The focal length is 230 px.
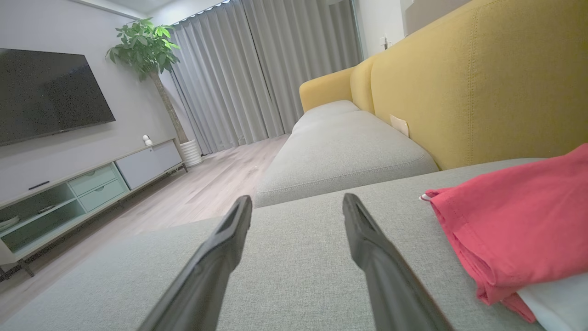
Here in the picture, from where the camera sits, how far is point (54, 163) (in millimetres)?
1903

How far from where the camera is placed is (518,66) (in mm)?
429

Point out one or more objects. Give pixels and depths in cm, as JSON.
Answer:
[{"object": "low cabinet", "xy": [92, 183], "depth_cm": 189.1}, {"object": "television", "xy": [50, 92], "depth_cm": 191.6}, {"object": "potted plant", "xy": [147, 45], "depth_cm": 276.1}]

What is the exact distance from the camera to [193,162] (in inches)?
134.62

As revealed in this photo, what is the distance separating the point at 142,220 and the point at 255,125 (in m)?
2.527

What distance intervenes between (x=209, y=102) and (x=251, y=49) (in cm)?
110.7

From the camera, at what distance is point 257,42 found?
340.8 cm

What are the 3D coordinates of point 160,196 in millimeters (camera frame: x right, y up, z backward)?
(-1406, -133, -2351)

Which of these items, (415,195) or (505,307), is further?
(415,195)

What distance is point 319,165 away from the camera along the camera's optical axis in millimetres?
711

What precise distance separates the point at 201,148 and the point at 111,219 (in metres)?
2.319

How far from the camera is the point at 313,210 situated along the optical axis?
41.1cm

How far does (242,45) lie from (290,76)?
0.863 meters

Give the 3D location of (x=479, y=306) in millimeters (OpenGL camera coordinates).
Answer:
(156, -104, -185)

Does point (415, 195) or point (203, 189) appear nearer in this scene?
point (415, 195)

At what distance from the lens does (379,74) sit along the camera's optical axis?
3.970ft

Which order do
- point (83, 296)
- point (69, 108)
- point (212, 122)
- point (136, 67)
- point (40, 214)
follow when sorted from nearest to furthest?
point (83, 296) → point (40, 214) → point (69, 108) → point (136, 67) → point (212, 122)

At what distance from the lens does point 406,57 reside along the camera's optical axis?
30.96 inches
